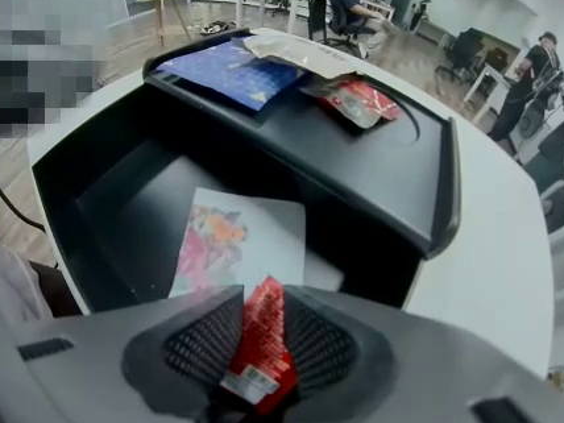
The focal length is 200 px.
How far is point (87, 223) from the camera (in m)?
0.131
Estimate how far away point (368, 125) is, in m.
0.112
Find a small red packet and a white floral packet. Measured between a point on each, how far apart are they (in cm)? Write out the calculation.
Small red packet: at (261, 347), depth ≈ 9.7 cm
White floral packet: at (236, 237), depth ≈ 13.1 cm
Offset in the image plane ≈ 6.1 cm
Depth offset = 13.1 - 9.7 = 3.4 cm
Distance = sqrt(offset in the image plane^2 + depth offset^2) = sqrt(6.1^2 + 3.4^2) = 7.0 cm
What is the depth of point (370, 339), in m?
0.050
